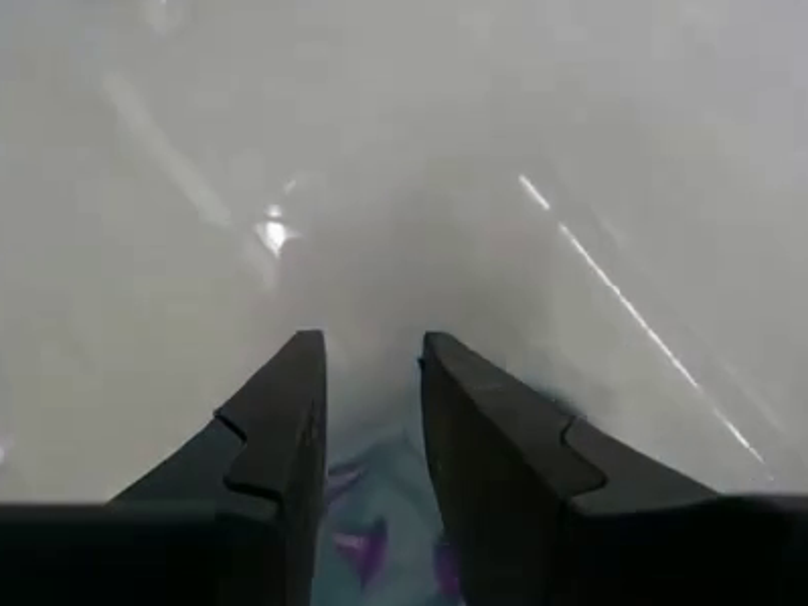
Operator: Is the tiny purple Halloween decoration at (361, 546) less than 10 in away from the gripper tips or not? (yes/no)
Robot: Yes.
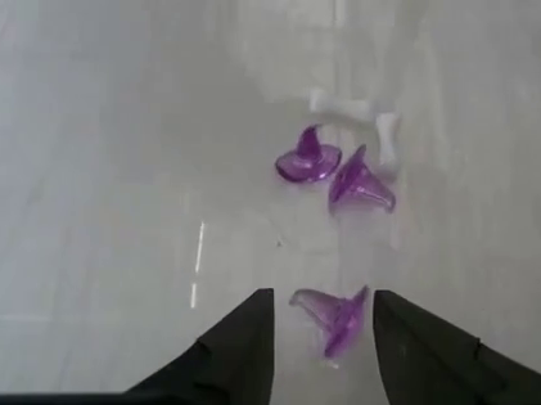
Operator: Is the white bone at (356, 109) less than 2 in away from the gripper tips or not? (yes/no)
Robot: No.
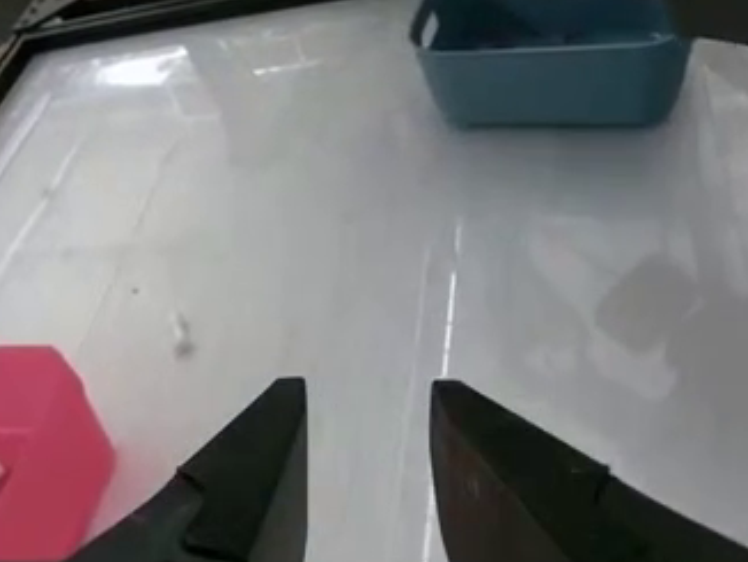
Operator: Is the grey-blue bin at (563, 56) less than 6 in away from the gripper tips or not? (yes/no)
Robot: No.
